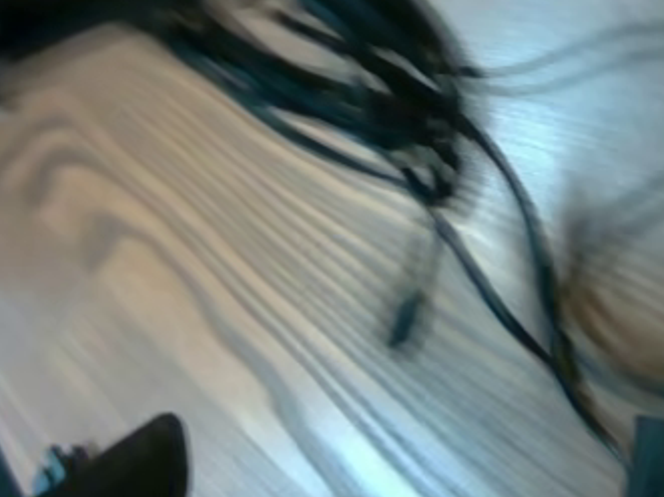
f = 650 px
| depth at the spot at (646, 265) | 20.9 cm |
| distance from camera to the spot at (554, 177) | 24.0 cm |
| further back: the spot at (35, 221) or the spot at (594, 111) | the spot at (35, 221) |
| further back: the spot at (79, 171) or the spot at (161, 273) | the spot at (79, 171) |
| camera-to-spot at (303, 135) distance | 34.8 cm |
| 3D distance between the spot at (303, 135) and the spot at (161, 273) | 12.8 cm |
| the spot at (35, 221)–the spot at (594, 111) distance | 45.6 cm |
